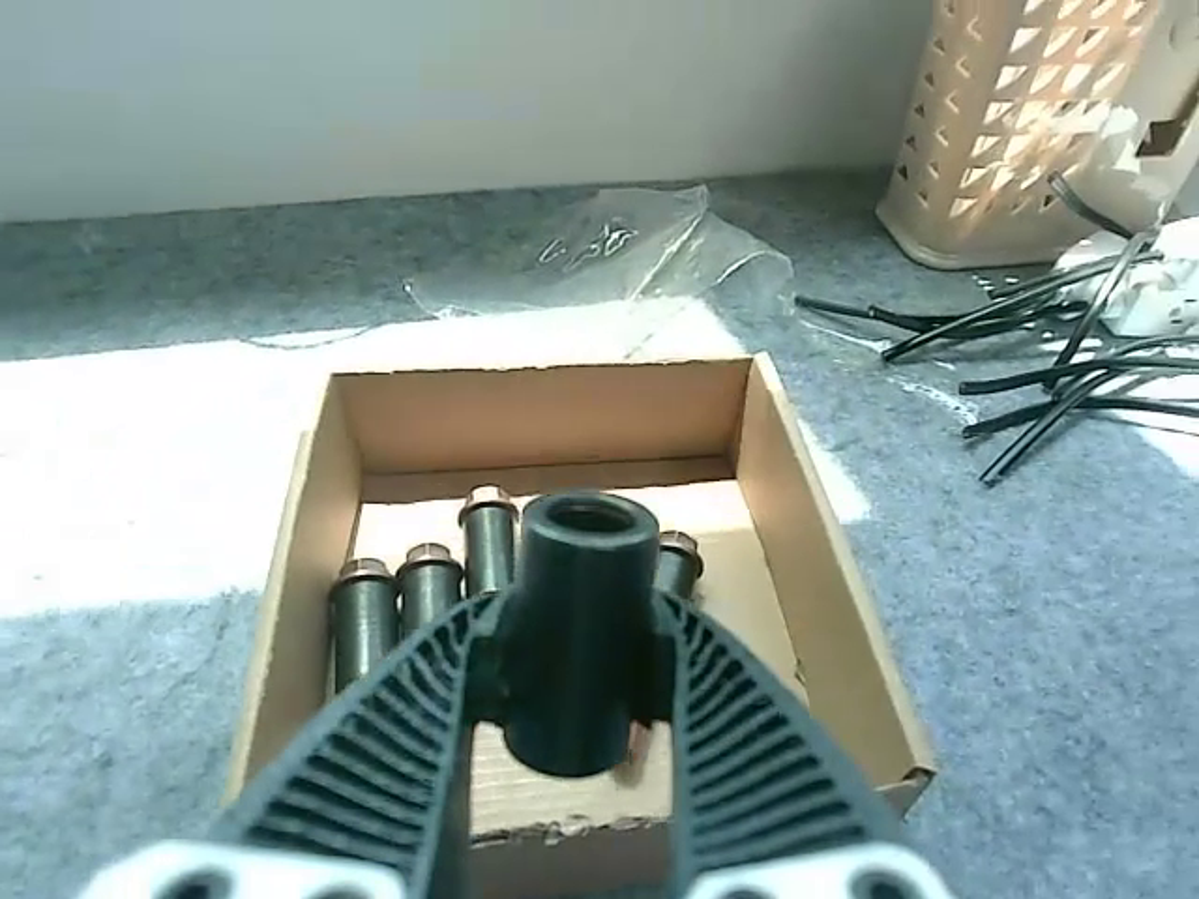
[request] What's the biggest dimension of the black sleeve, in inches?
[reply] About 1.6 inches.
[request] Planning a pinch grasp: is the black sleeve narrower than the 2 inches finger gap? (yes/no)
[reply] Yes.
